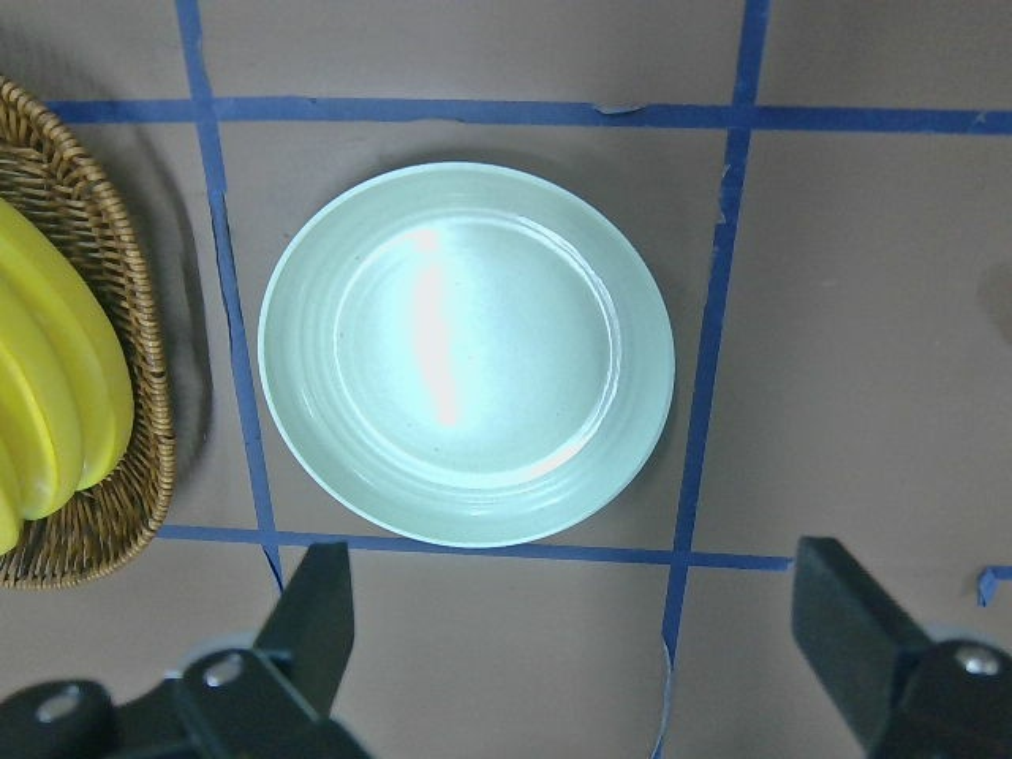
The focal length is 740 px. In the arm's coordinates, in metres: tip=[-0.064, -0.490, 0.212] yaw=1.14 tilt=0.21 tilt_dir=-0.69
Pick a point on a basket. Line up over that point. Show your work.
Basket: pixel (54, 182)
Going straight down, the gripper lands at: (574, 288)
Error right in the picture ≈ -0.240 m
Error up in the picture ≈ 0.051 m
Picture right, in the arm's axes = (cos(yaw), sin(yaw)) = (cos(1.14), sin(1.14)) = (0.418, 0.909)
Picture up, in the arm's axes = (-sin(yaw), cos(yaw)) = (-0.909, 0.418)
Move = error right × picture right + error up × picture up = -0.240 × (0.418, 0.909) + 0.051 × (-0.909, 0.418) = (-0.147, -0.197) m
Goal = tip + move = (-0.064, -0.490) + (-0.147, -0.197) = (-0.211, -0.687) m
Length of the move = √((-0.147)² + (-0.197)²) = 0.246 m
Lined up already (within 0.02 m)? 0.246 ≥ 0.02, so no
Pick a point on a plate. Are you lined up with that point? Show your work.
Plate: pixel (465, 347)
Going straight down, the gripper lands at: (574, 288)
Error right in the picture ≈ -0.053 m
Error up in the picture ≈ -0.031 m
Picture right, in the arm's axes = (cos(yaw), sin(yaw)) = (cos(1.14), sin(1.14)) = (0.418, 0.909)
Picture up, in the arm's axes = (-sin(yaw), cos(yaw)) = (-0.909, 0.418)
Move = error right × picture right + error up × picture up = -0.053 × (0.418, 0.909) + (-0.031) × (-0.909, 0.418) = (0.006, -0.061) m
Goal = tip + move = (-0.064, -0.490) + (0.006, -0.061) = (-0.058, -0.551) m
Length of the move = √(0.006² + (-0.061)²) = 0.061 m
Lined up (within 0.02 m)? 0.061 ≥ 0.02, so no
